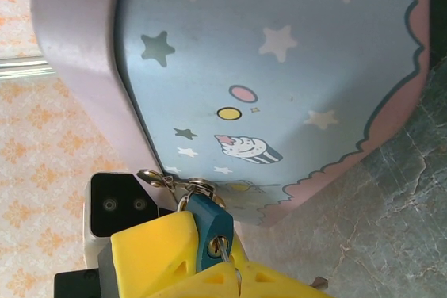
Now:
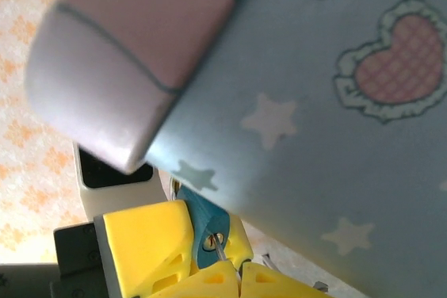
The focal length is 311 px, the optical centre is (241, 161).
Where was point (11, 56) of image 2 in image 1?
[24, 140]
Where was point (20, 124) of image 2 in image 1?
[20, 204]
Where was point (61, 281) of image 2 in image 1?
moved
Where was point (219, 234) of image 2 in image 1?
moved
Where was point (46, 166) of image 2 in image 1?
[39, 247]
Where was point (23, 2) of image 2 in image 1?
[43, 93]
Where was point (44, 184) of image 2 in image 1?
[35, 266]
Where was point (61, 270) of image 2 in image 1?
moved
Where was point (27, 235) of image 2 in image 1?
out of view
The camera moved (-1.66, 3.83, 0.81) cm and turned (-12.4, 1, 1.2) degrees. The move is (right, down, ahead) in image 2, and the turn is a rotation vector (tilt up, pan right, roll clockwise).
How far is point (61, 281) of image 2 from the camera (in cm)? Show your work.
In image 1: it moved, so can't triangulate
Depth ≈ 15.0 cm
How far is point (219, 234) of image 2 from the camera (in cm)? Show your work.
In image 1: it moved, so can't triangulate
Depth ≈ 10.8 cm
